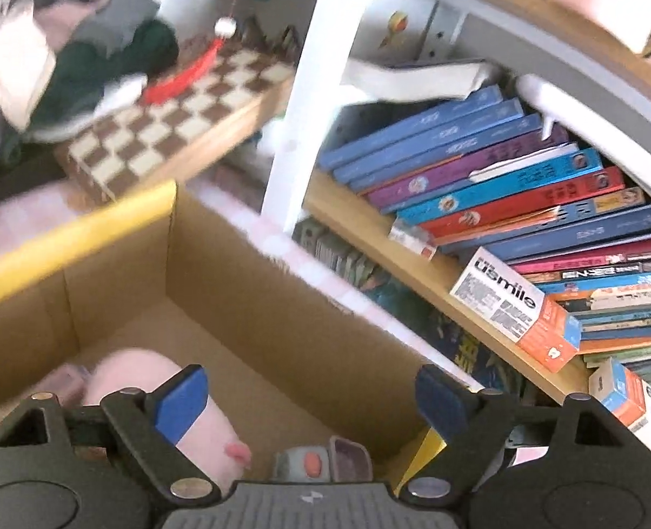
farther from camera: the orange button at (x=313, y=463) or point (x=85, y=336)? point (x=85, y=336)
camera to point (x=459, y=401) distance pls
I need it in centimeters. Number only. 9.8
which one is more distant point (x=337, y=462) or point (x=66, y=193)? point (x=66, y=193)
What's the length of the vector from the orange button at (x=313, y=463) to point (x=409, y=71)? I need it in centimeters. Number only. 33.4
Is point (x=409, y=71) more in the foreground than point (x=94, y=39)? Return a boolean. True
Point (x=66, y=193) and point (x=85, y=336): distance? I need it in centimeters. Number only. 22.0
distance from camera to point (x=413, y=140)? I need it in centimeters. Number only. 41.9
